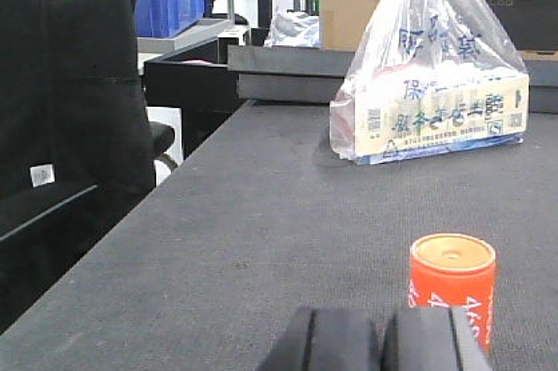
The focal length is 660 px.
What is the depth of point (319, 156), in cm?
71.6
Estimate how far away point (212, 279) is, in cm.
45.6
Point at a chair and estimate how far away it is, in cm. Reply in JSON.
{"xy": [38, 74], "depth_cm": 93.4}
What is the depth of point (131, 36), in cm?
102.1
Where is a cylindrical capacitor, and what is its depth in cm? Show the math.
Position in the image: (451, 287)
Opposite edges: (409, 289), (493, 293)
Apparent size = √((493 - 409)² + (293 - 289)²) = 84 px
Physical size ≈ 4.5 cm
Distance from the camera = focal length × physical size / apparent size = 660 × 4.5 / 84 = 35.4 cm
